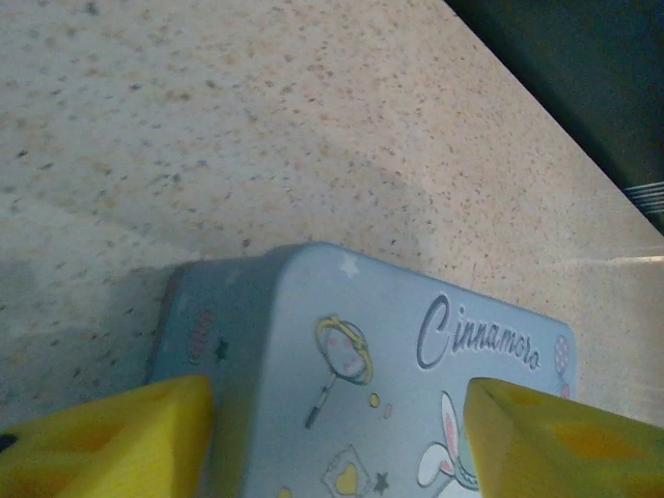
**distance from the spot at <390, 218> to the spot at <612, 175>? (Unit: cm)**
That's roughly 46.5 centimetres.

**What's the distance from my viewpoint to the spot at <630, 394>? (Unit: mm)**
That's 501 millimetres.

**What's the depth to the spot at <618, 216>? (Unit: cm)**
It's roughly 52.9 centimetres from the lens.

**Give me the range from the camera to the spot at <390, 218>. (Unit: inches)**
Depth: 9.0 inches.

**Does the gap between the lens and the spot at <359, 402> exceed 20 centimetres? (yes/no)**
no

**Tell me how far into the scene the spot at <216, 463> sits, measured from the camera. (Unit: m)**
Roughly 0.086 metres from the viewpoint.

